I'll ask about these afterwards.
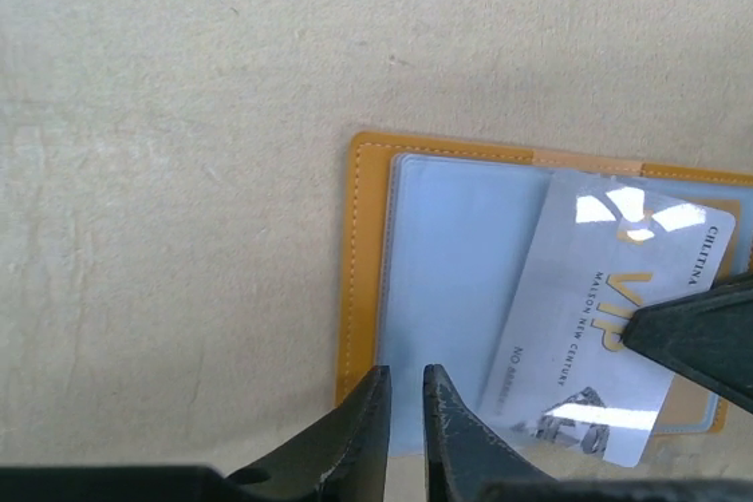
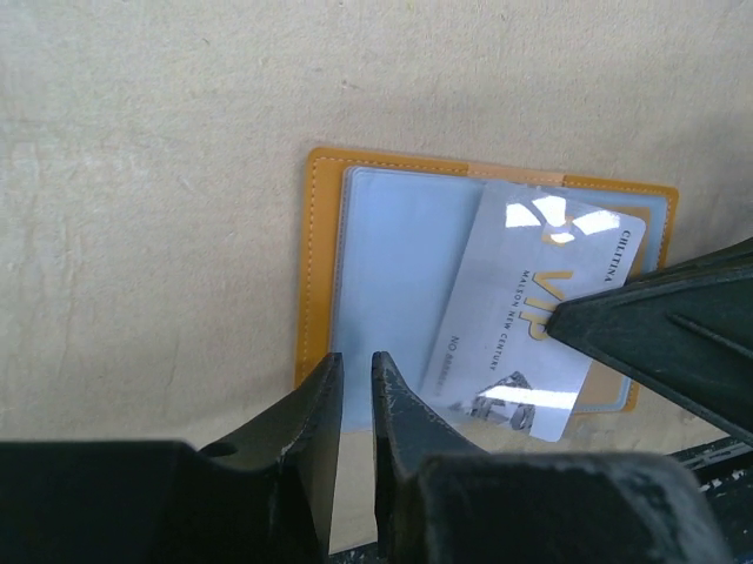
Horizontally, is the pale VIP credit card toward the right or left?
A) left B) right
B

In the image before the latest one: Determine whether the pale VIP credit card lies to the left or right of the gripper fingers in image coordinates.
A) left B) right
B

